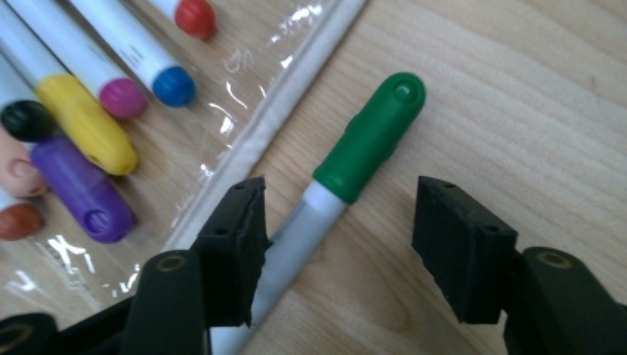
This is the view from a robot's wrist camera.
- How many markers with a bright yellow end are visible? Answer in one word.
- One
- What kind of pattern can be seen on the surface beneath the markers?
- The surface has a light wood-grain pattern.
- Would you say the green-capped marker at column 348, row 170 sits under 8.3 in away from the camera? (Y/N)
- Y
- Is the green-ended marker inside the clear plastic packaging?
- No, the green-ended marker is lying outside the clear plastic packaging.
